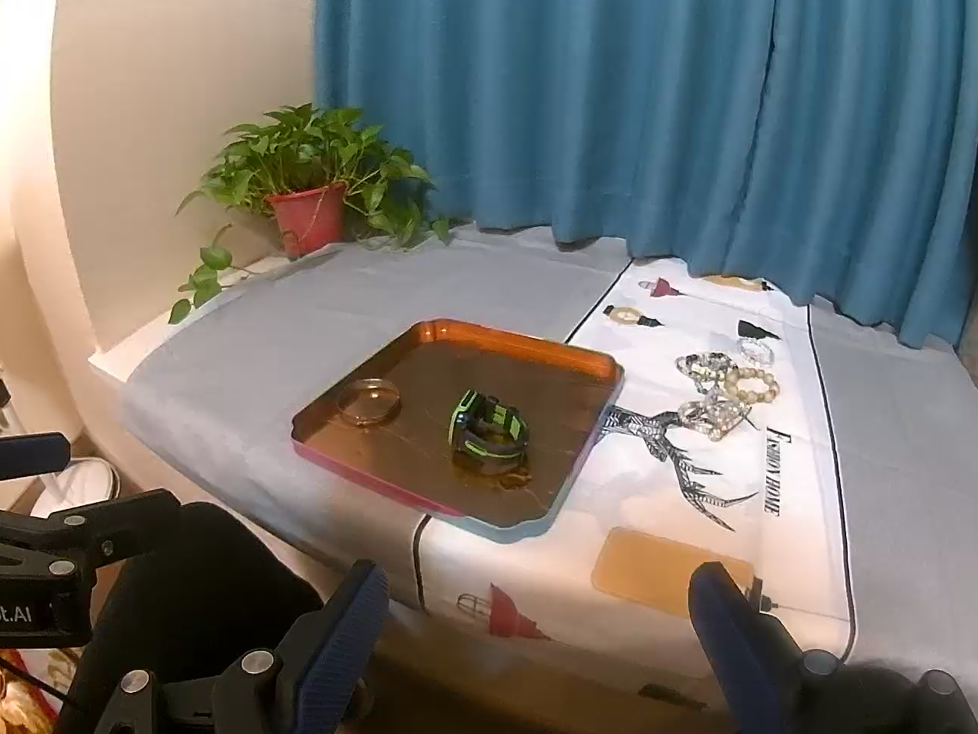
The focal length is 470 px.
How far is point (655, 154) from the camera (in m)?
0.634
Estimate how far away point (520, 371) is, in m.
0.494
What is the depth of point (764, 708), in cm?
6.6
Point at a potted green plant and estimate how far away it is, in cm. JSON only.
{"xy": [310, 216], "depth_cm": 69.3}
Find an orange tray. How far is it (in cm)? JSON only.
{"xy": [517, 344], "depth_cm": 52.3}
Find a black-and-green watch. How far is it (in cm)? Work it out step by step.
Position in the image: (487, 431)
Edge pixels: (451, 415), (525, 453)
Span in pixels = sqrt((525 - 451)**2 + (453 - 415)**2) = 83 px
True span ~ 6.6 cm
Distance = focal length * true span / span in pixels = 470 * 6.6 / 83 = 37.4 cm
